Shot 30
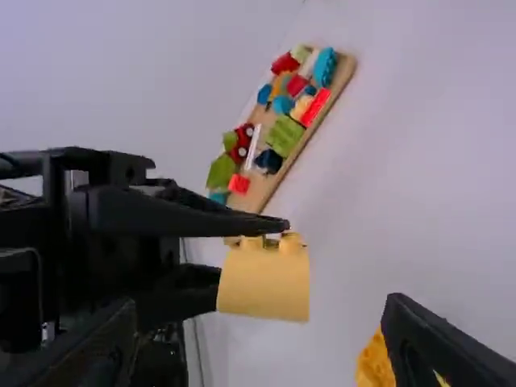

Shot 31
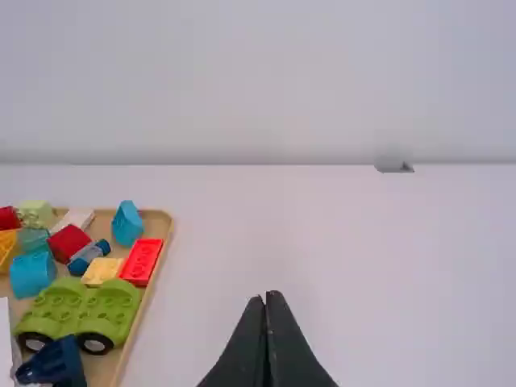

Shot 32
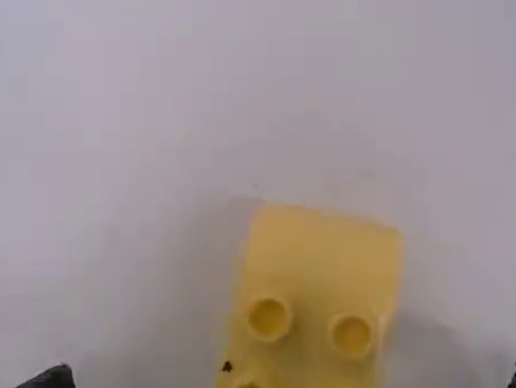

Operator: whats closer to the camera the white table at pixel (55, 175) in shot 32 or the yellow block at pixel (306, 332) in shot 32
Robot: the yellow block
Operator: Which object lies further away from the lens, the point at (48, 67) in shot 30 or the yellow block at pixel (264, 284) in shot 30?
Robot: the point at (48, 67) in shot 30
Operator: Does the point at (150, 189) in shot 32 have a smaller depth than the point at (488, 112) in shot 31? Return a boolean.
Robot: true
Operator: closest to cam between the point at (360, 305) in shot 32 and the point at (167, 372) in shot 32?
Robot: the point at (360, 305) in shot 32
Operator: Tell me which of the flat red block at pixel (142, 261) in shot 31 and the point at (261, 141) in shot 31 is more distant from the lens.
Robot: the point at (261, 141) in shot 31
